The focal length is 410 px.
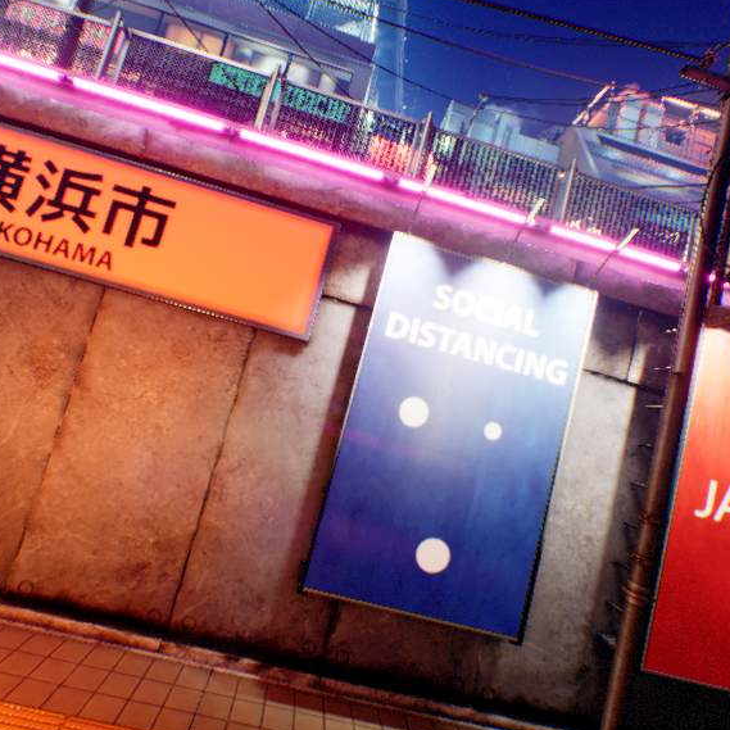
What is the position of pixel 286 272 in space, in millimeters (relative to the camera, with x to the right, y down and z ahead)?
(-1048, -1222, 5449)

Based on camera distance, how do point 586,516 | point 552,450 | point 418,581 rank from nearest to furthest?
point 418,581
point 552,450
point 586,516

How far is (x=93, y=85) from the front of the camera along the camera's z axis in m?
5.63

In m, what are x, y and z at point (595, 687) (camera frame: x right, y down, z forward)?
(3.12, 4.37, 5.57)

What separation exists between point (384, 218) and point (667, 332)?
4.35 metres

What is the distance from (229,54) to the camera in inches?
702

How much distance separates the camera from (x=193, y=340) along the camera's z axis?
17.6ft

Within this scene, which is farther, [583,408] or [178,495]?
[583,408]

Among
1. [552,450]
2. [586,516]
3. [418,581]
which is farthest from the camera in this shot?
[586,516]

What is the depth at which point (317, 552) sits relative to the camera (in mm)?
4644

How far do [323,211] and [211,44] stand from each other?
18.0 metres

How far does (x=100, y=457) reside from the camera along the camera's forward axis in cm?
507

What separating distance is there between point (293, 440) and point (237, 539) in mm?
1435

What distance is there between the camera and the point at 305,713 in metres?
4.51

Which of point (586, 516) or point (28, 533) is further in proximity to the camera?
point (586, 516)

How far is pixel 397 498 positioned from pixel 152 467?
3.13m

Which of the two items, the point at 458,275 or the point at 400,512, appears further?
the point at 458,275

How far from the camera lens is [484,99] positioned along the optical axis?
14992 millimetres

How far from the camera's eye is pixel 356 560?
4.69 m

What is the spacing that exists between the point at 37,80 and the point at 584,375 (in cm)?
881

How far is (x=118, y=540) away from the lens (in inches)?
197

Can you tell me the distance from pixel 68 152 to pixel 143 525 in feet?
16.1

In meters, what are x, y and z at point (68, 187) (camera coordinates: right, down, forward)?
(-3.82, -2.28, 5.21)
